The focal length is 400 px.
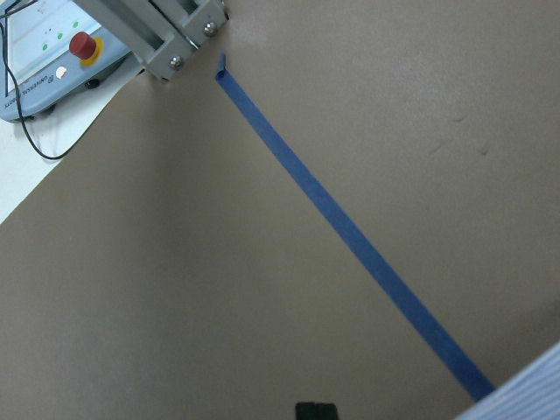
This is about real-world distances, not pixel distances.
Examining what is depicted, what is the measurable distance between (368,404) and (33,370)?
0.234 meters

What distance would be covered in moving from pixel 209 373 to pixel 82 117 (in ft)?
1.314

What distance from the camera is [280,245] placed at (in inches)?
8.92

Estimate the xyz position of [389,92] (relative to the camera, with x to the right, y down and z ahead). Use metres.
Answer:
(0.060, -0.064, 0.223)

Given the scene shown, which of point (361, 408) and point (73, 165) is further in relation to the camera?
point (73, 165)

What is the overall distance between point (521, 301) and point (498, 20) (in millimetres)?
142

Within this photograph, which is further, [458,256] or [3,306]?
[3,306]

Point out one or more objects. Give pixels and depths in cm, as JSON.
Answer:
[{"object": "aluminium post", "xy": [176, 36], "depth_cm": 26.7}]

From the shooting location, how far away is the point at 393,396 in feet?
0.601

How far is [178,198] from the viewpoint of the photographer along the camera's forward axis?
26.6 centimetres

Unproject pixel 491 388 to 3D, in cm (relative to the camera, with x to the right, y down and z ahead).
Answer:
(8.8, 7.5, 16.9)

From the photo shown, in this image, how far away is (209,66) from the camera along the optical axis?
28.3 cm

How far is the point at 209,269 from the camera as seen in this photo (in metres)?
0.242

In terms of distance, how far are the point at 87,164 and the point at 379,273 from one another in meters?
0.236

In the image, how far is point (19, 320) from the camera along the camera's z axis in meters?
0.299

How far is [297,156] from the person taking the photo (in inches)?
9.32

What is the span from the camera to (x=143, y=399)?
238 millimetres

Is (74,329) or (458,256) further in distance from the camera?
(74,329)
